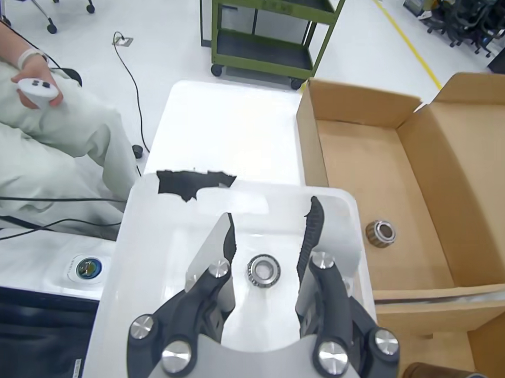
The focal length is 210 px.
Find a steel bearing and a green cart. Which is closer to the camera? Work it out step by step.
Steel bearing: pixel (263, 269), depth ~ 23.9 cm
Green cart: pixel (267, 59), depth ~ 121.7 cm
Comparison: 23.9 < 121.7
Closer: steel bearing
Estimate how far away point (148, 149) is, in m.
0.980
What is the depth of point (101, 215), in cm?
53.5
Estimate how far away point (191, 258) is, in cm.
24.3
